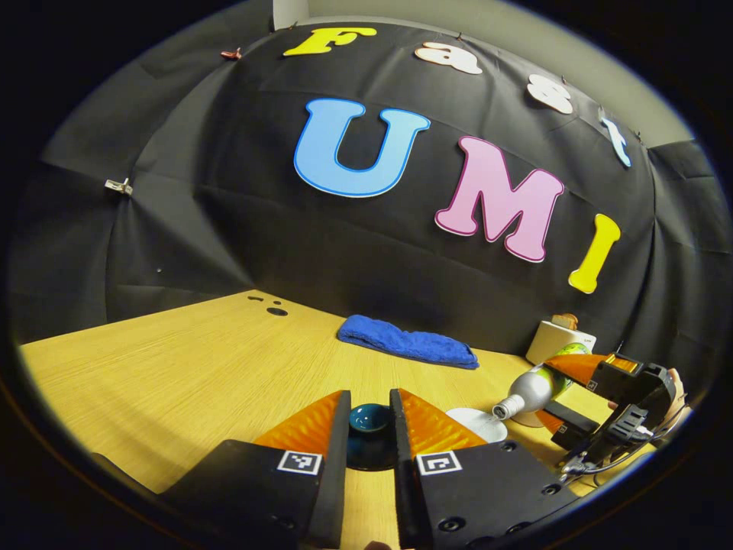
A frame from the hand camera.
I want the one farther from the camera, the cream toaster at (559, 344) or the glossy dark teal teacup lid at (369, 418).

cream toaster

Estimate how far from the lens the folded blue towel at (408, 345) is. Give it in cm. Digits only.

57.0

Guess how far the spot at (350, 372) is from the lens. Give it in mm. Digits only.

383

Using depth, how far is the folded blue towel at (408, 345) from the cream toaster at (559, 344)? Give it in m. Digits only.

0.502

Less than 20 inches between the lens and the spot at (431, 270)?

No

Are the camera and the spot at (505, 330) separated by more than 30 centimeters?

Yes

